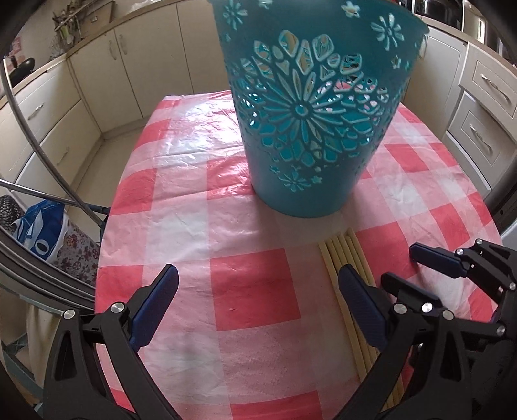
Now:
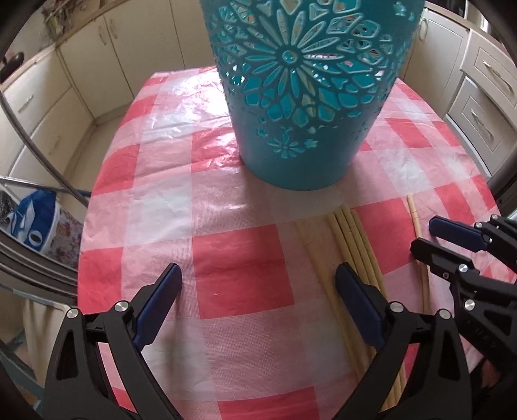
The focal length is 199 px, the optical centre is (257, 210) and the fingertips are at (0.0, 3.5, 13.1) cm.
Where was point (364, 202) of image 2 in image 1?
[364, 227]
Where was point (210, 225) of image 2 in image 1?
[226, 249]
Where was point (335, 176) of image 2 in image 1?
[338, 204]
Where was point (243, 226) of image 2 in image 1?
[255, 250]
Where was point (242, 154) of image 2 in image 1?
[253, 184]
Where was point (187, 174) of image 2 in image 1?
[204, 201]
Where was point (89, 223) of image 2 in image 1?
[107, 241]
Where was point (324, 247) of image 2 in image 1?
[327, 268]
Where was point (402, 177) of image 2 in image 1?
[399, 202]
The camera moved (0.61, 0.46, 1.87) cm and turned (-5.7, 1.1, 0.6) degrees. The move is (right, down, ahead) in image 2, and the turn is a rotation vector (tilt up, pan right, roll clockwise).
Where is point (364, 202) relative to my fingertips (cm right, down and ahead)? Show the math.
Match in image 1: (364, 227)
Lens distortion: too large to triangulate
Depth: about 14.5 cm
Right of the camera: about 8.7 cm
Down from the camera: about -0.6 cm
From the fingertips = (right, down, depth) - fingertips = (8.7, -0.6, 14.5) - (0.0, 3.5, 13.1) = (8.7, -4.1, 1.4) cm
If I closed now, would that point be between the fingertips? no
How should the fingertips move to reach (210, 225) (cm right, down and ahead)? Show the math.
Match in image 1: (226, 249)
Lens distortion: small
With the camera's turn undone = (226, 249) rotated by (5.7, -1.1, -0.6) degrees = (223, 229)
Parallax in x = 223 - 210 = 13 px
Pixels from centre = 223 - 257 = -34 px
Depth = (focal length * move right - pixels from centre * move ahead) / parallax = (199 * 0.61 - (-34) * 1.87) / 13 = (121.39 - (-63.58)) / 13 = 184.97 / 13 = 14.2 cm
Right of the camera = (x - centre x) * depth / focal length = (210 - 257) * 14.2 / 199 = -3.4 cm
Down from the camera = (y - centre y) * depth / focal length = (225 - 210) * 14.2 / 199 = 1.1 cm
From the fingertips = (right, down, depth) - fingertips = (-3.4, 1.1, 14.2) - (0.0, 3.5, 13.1) = (-3.4, -2.4, 1.1) cm
If I closed now, would that point be between the fingertips? no
